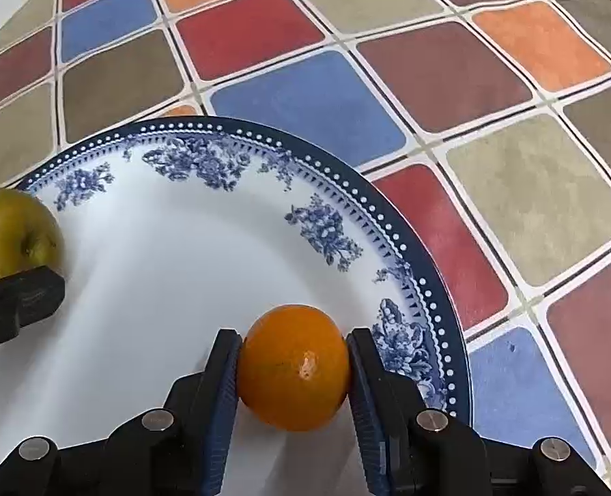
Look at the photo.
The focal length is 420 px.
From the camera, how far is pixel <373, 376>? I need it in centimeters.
9.1 cm, roughly.
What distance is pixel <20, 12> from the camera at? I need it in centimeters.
About 25.2 cm from the camera.
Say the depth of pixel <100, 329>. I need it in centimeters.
I'd say 14.2 cm.
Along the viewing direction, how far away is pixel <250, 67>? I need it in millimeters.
It's 191 mm away.
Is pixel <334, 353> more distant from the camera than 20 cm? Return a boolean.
false
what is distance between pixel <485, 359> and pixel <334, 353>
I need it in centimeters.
Estimated: 6.1 cm.
